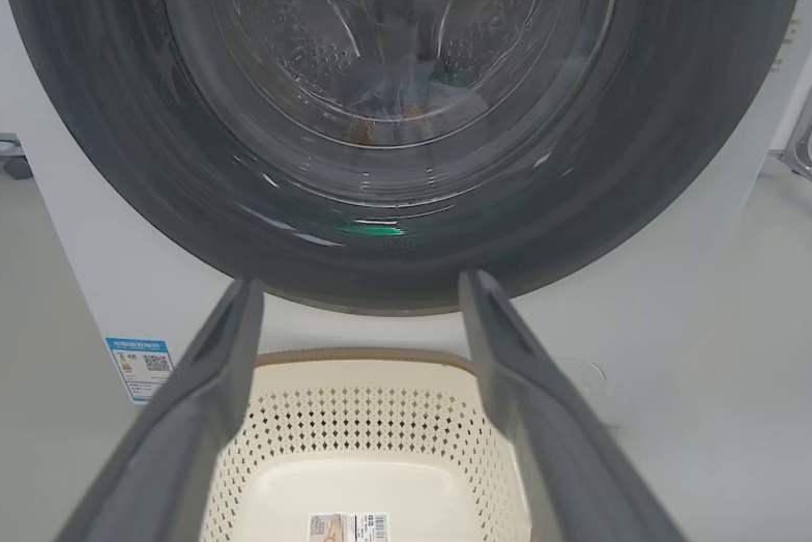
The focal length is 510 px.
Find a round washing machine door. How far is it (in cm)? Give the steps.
Position in the image: (102, 92)
Endpoints: (37, 73), (764, 73)
Apparent size = 764 - 37 = 727 px
Physical size ≈ 43.9 cm
Depth = focal length · physical size / apparent size = 510 · 43.9 / 727 = 30.8 cm
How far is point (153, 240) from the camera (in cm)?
43.8
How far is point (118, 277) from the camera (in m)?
0.47
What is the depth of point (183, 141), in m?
0.37
